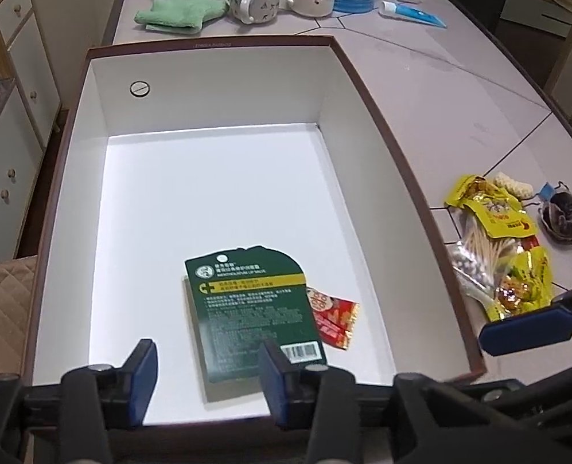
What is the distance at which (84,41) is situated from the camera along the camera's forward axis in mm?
1261

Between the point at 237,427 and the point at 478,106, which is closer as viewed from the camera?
the point at 237,427

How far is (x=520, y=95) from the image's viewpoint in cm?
62.8

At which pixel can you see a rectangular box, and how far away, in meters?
(383, 133), 0.323 meters

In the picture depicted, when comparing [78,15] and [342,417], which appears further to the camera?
[78,15]

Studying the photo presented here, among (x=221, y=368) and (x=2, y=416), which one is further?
(x=221, y=368)

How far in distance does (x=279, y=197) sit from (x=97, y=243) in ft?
0.580

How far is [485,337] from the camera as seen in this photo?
199 mm

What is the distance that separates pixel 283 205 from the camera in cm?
40.9

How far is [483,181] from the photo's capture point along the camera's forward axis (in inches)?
16.97

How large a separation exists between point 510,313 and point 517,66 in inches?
23.01

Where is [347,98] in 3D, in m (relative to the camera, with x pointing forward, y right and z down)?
(0.381, 0.060, -0.123)

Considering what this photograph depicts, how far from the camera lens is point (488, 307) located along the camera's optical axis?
359 millimetres

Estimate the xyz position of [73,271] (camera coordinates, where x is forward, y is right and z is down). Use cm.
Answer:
(27.9, -15.1, 2.8)

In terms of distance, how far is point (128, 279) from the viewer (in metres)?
0.341

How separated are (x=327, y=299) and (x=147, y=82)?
27.2 centimetres

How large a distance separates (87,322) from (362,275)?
235 millimetres

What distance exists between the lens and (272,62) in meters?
0.406
